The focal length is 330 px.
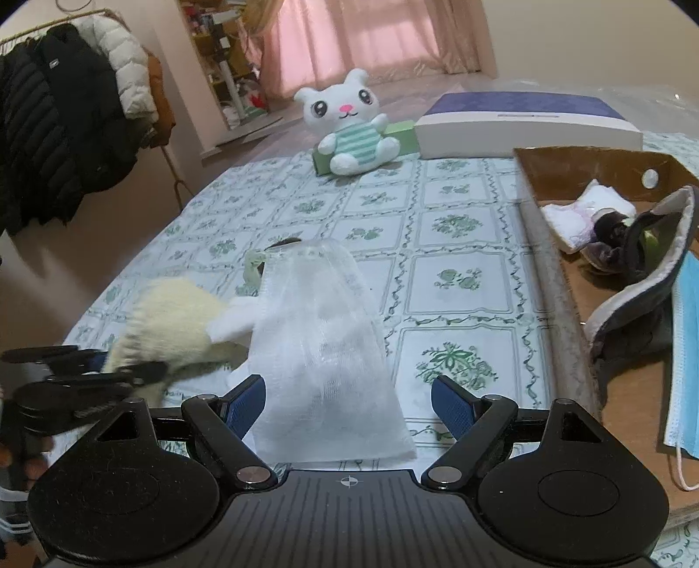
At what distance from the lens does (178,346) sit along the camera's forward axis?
9.11 inches

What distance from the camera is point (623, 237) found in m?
0.181

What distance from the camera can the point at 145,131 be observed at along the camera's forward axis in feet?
2.754

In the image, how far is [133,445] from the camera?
0.062 m

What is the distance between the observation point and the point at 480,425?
0.267 ft

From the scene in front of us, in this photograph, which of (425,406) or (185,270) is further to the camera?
(185,270)

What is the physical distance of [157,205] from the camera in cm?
133.6

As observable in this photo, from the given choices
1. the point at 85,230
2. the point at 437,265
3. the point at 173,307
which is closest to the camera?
the point at 173,307

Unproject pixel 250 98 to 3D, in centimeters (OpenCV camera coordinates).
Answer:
(-62.6, -129.7, 173.2)

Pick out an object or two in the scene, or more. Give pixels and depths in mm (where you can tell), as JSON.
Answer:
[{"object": "cardboard box", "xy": [629, 393]}, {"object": "white plush rabbit", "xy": [349, 127], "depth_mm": 445}, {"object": "white mesh bag", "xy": [328, 349]}, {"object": "purple-topped white box", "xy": [524, 122], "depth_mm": 357}, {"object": "blue face mask", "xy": [686, 362]}]

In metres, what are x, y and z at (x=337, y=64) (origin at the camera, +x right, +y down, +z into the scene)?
(-0.069, -1.471, 1.651)

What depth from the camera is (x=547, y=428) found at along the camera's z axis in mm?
73

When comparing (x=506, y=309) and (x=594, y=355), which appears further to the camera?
(x=506, y=309)

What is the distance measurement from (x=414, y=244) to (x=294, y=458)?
224mm

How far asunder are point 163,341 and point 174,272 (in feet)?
0.718

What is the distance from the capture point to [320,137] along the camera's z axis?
0.473m

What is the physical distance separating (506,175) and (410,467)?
37.1 centimetres

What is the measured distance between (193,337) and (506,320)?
0.768 ft
